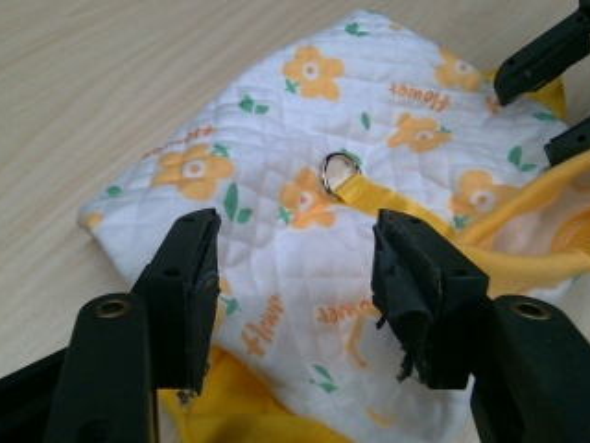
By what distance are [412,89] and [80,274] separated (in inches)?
6.83

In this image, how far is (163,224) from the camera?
12.2cm

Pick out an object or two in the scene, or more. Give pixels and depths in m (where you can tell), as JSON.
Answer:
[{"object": "quilted cloth", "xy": [286, 277], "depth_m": 0.147}, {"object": "metal ring", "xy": [340, 172]}]

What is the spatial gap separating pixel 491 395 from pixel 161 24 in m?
0.259

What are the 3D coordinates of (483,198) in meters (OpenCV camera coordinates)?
(0.078, -0.010, 0.171)

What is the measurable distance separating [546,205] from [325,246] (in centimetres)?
8.6

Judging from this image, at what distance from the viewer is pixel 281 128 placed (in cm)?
17.3

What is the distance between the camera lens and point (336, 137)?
186 mm

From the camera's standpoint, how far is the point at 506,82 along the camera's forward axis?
18.9 cm

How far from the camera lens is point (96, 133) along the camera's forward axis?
7.65 inches

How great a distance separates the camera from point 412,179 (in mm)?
179

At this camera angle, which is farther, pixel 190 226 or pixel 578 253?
pixel 578 253

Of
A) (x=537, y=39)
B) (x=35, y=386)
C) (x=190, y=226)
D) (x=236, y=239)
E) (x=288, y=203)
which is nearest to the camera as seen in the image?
(x=35, y=386)

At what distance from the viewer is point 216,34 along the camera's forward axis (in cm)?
24.8

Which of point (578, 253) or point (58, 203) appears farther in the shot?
point (58, 203)

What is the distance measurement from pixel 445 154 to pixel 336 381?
10.9 centimetres

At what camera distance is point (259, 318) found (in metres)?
0.134

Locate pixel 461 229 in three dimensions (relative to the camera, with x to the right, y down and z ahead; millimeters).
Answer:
(66, 3, 164)
